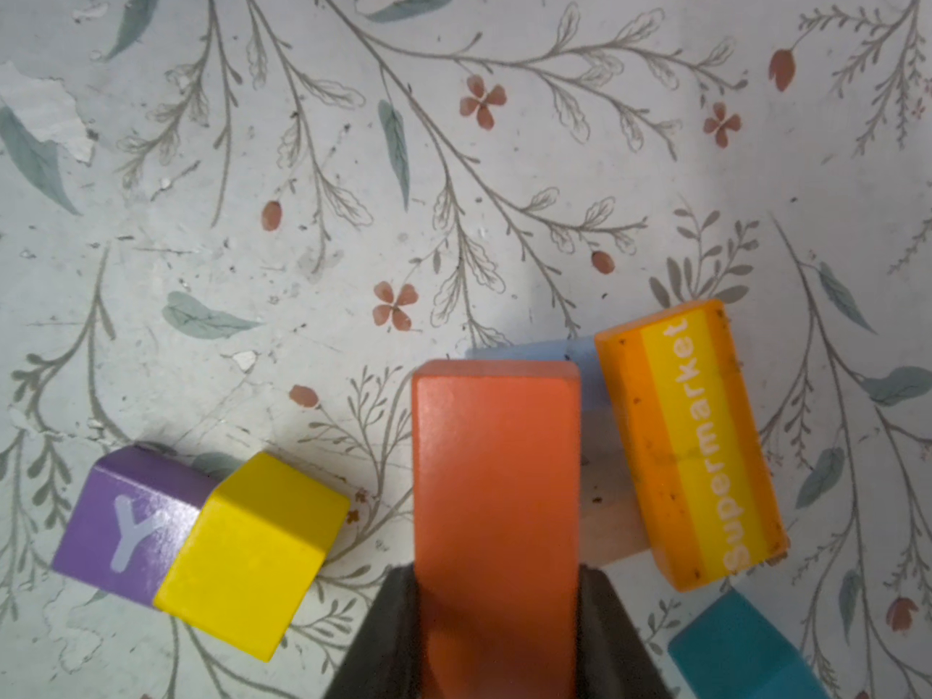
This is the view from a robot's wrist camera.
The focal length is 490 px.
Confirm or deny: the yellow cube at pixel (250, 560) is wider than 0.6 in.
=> Yes
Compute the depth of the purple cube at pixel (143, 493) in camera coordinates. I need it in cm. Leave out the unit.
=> 12.4
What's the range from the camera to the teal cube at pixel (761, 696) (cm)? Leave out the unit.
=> 12.8
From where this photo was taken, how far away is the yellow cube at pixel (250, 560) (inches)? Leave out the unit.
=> 4.4
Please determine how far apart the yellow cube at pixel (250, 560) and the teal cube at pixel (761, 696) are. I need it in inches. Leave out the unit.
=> 5.3
